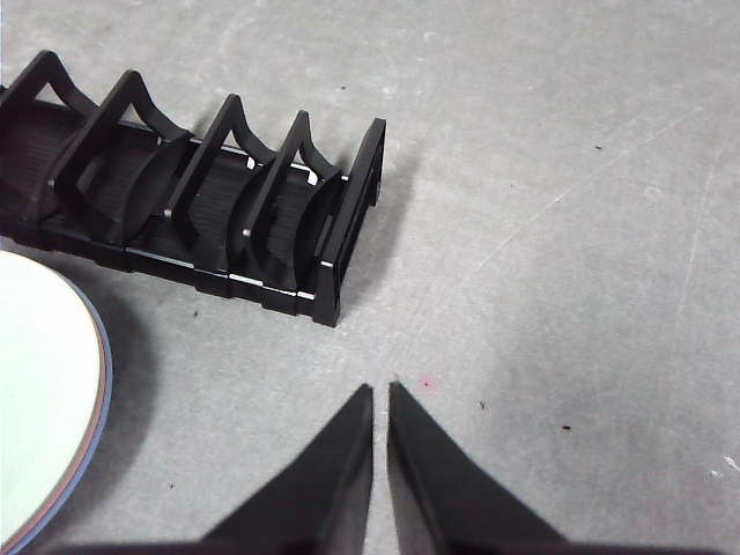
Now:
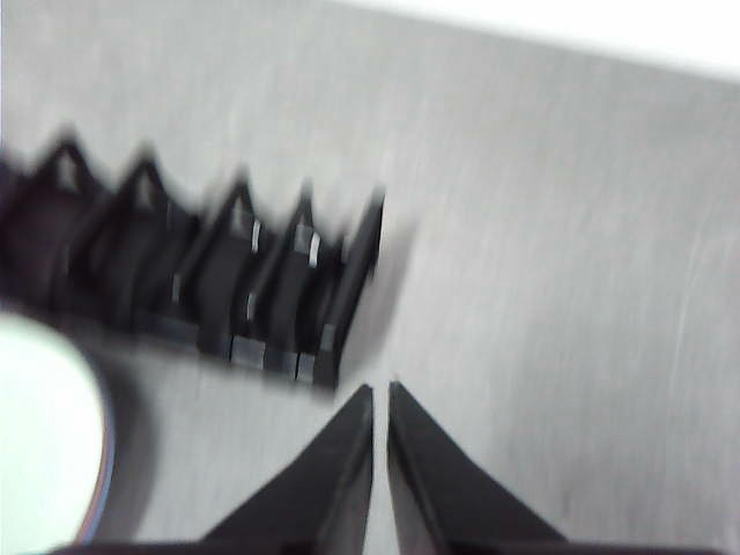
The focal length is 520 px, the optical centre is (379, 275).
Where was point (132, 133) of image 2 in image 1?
[119, 59]
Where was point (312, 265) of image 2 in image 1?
[310, 197]
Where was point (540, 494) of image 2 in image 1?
[540, 424]
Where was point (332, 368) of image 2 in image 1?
[332, 304]
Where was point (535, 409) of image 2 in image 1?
[538, 343]
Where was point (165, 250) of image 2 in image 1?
[157, 181]
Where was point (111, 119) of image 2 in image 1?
[96, 45]
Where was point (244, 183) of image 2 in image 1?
[238, 106]
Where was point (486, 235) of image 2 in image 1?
[492, 166]
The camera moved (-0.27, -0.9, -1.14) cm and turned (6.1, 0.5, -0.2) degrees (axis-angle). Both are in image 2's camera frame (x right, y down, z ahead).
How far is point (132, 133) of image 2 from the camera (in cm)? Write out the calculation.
Same point in image 1: (119, 59)
Lens distortion: small
Corrected for the turn = (119, 59) rotated by (-6.1, -0.5, 0.2) degrees = (124, 120)
Disparity in y = 120 − 133 = -13 px
Pixels from centre = 120 − 275 = -155 px
Depth = (focal length × move down − pixels from centre × move ahead) ÷ disparity = (520 × (-0.9) − (-155) × (-1.14)) ÷ (-13) = (-468 − 176.7) ÷ (-13) = -644.7 ÷ (-13) = 49.6 cm
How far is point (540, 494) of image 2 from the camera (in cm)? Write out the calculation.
Same point in image 1: (540, 424)
Lens distortion: small
Corrected for the turn = (540, 424) rotated by (-6.1, -0.5, 0.2) degrees = (540, 486)
Disparity in y = 486 − 494 = -8 px, too small to triangulate
Depth ≈ 32.9 cm
